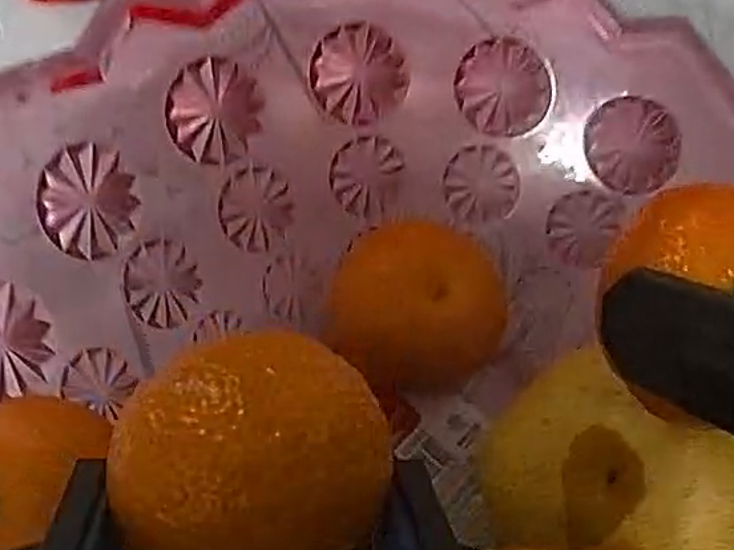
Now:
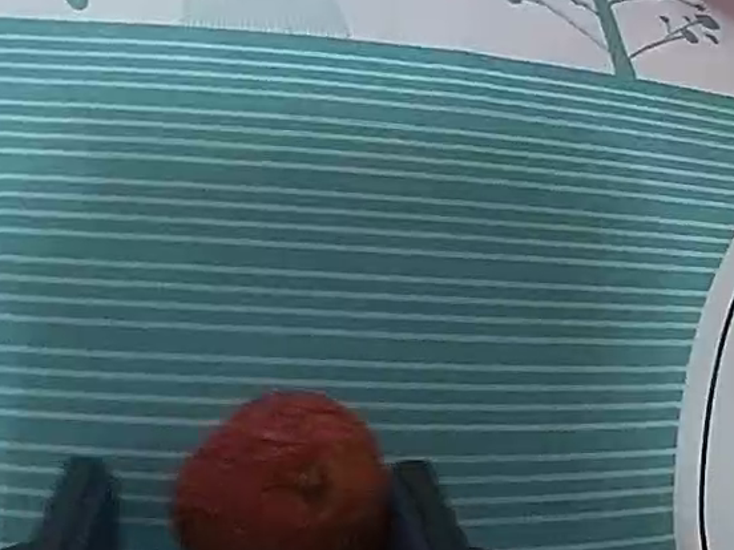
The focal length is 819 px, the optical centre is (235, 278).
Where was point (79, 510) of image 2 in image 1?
on the gripper
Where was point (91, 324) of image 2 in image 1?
out of view
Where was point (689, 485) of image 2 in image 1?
out of view
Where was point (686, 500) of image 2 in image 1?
out of view
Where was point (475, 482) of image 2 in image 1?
out of view
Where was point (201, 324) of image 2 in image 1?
out of view
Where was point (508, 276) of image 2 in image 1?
out of view
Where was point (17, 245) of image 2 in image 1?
out of view
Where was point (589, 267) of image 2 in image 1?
out of view
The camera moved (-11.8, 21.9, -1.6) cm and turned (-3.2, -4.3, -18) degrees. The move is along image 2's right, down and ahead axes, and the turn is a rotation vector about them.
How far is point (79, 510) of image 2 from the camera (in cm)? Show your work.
In image 1: it moves with the camera, so can't triangulate
Depth by eye ≈ 10.4 cm
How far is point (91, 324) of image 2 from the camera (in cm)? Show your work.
In image 1: out of view, so can't triangulate
Depth by eye ≈ 13.9 cm
